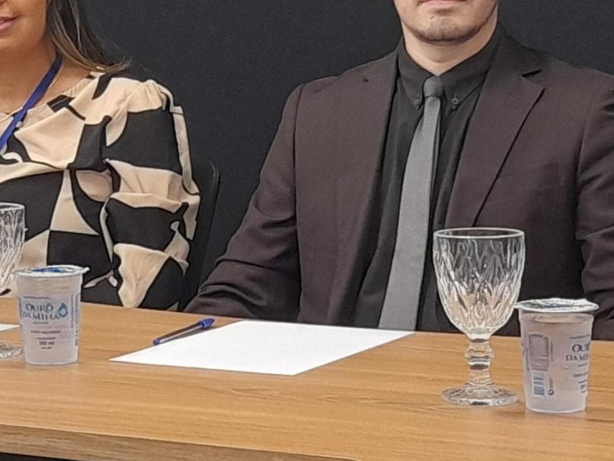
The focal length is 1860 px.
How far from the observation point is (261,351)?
6.65 feet

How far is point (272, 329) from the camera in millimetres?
2196

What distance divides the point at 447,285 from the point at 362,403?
6.3 inches

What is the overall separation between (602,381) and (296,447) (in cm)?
43

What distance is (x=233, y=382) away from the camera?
1854 mm

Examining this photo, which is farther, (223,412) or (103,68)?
(103,68)

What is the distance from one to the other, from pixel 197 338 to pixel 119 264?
635 millimetres

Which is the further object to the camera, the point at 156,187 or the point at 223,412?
the point at 156,187

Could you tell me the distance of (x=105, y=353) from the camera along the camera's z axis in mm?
2028

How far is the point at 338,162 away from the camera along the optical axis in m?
2.80

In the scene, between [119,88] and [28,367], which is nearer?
[28,367]

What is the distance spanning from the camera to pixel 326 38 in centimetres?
359

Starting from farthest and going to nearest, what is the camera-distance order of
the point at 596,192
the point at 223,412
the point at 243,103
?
the point at 243,103 > the point at 596,192 > the point at 223,412

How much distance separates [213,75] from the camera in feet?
12.2

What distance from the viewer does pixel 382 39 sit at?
355 cm

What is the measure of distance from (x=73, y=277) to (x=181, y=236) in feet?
2.83

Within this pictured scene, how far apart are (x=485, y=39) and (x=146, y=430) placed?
4.25 ft

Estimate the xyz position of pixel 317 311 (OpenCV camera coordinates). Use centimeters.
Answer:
(1, 12, 279)

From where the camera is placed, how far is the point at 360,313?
2746 millimetres

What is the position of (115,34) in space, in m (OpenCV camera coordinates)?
(-0.39, -0.40, 3.77)

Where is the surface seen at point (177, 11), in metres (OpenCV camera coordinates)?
(-0.26, -0.44, 3.71)

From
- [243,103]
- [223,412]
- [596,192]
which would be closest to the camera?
[223,412]

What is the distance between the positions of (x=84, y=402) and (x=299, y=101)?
1.22 metres
